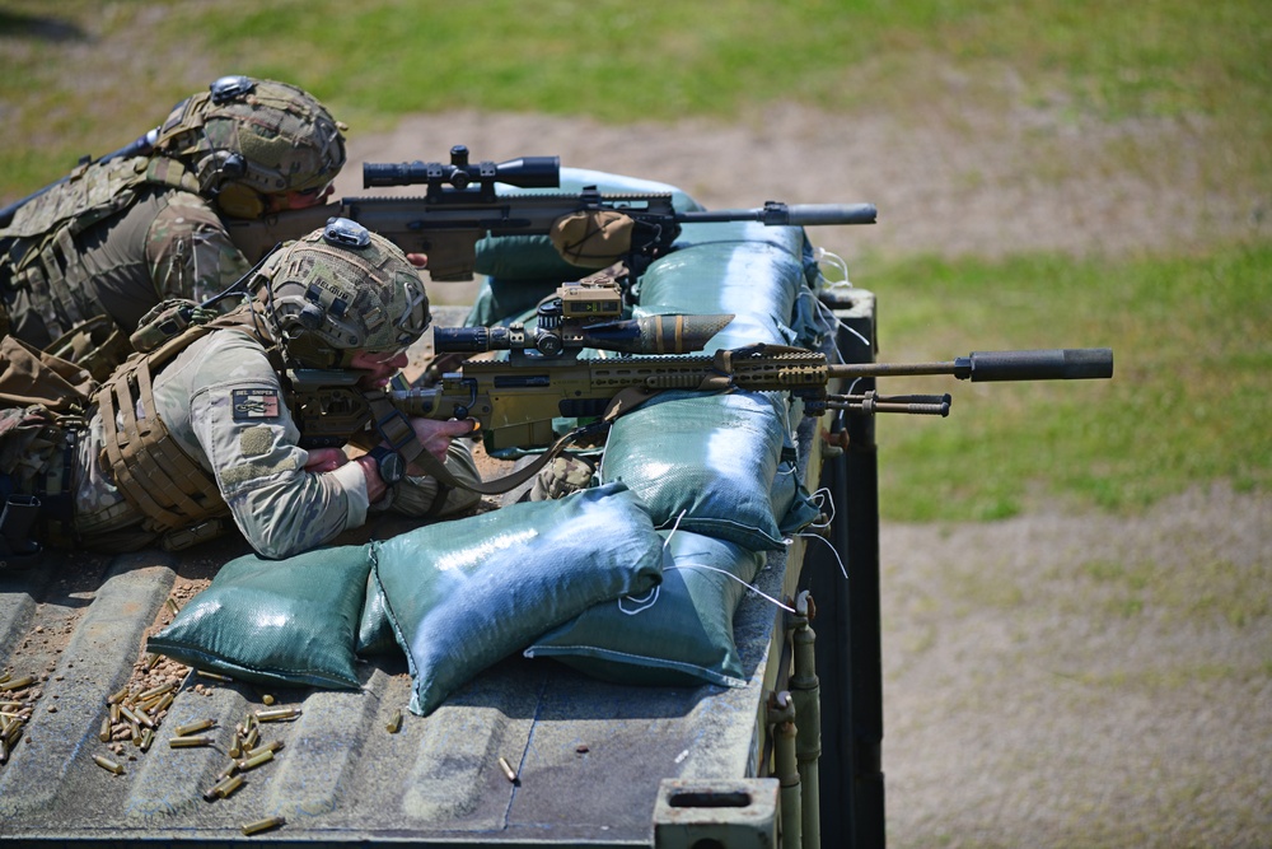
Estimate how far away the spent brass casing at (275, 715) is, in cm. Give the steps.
Opposite edges: (255, 717), (301, 712)
Physical size: about 12.7 cm
Size in pixels = sqrt((301 - 255)^2 + (717 - 712)^2) = 46 px
Focal length: about 3300 px
Distance from the camera = focal length * physical size / size in pixels = 3300 * 12.7 / 46 = 911.1 cm
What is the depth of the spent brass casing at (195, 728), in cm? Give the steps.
Opposite edges: (174, 732), (215, 721)
Physical size: about 11.4 cm
Size in pixels = sqrt((215 - 174)^2 + (732 - 721)^2) = 42 px
Distance from the camera = focal length * physical size / size in pixels = 3300 * 11.4 / 42 = 895.7 cm
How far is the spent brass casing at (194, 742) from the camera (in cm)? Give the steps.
Opposite edges: (169, 743), (213, 740)
Physical size: about 11.7 cm
Size in pixels = sqrt((213 - 169)^2 + (743 - 740)^2) = 44 px
Distance from the camera = focal length * physical size / size in pixels = 3300 * 11.7 / 44 = 877.5 cm
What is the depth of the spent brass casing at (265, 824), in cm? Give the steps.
Opposite edges: (241, 831), (284, 819)
Physical size: about 10.8 cm
Size in pixels = sqrt((284 - 241)^2 + (831 - 819)^2) = 45 px
Distance from the camera = focal length * physical size / size in pixels = 3300 * 10.8 / 45 = 792.0 cm
